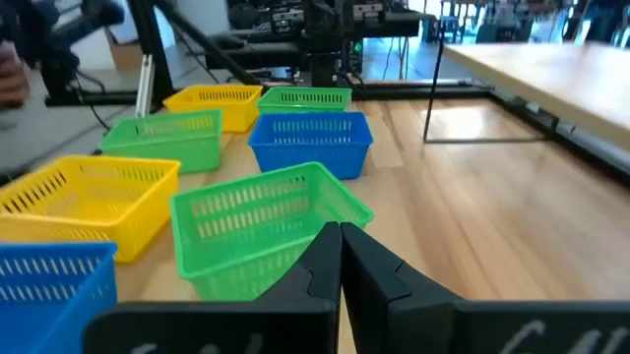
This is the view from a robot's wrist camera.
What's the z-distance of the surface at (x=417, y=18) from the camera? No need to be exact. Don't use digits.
Ninety-four centimetres.
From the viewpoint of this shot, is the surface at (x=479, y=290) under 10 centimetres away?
No.
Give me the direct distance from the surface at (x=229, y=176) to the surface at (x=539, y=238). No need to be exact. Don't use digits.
Thirty-six centimetres.
